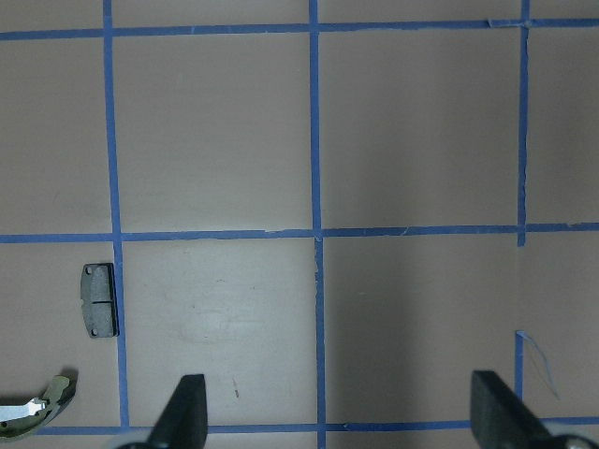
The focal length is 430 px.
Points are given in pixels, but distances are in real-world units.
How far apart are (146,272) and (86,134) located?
0.177m

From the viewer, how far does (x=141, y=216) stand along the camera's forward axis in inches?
20.27

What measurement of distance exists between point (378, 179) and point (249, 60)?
0.670ft

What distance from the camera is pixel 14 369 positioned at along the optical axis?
0.526 m

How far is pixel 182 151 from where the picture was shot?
51.0cm

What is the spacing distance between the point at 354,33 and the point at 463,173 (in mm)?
207

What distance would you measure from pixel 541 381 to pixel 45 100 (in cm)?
68.0

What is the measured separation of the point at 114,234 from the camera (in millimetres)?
516

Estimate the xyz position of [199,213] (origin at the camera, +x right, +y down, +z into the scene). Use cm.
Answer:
(-12.1, -1.5, 51.5)

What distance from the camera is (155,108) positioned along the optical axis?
1.664 ft

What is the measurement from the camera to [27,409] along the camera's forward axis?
496 millimetres

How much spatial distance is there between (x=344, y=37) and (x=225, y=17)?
0.460 feet

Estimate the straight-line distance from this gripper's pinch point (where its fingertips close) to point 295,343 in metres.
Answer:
0.374

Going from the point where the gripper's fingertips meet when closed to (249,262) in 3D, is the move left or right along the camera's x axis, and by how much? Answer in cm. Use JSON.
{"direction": "left", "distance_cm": 7.5}

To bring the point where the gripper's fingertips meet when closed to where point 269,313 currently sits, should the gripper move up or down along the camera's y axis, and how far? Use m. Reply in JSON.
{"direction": "down", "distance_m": 0.048}

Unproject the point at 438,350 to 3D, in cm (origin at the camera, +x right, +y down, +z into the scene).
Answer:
(16.5, 15.0, 52.4)

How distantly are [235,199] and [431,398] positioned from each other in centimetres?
33.9

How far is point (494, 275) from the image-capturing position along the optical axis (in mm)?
518

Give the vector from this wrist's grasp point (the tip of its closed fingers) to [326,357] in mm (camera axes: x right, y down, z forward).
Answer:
(17, 102, 365)

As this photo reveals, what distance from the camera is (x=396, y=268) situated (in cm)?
51.8

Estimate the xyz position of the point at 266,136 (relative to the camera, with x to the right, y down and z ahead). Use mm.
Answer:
(-42, -106, 509)

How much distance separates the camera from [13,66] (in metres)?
0.504
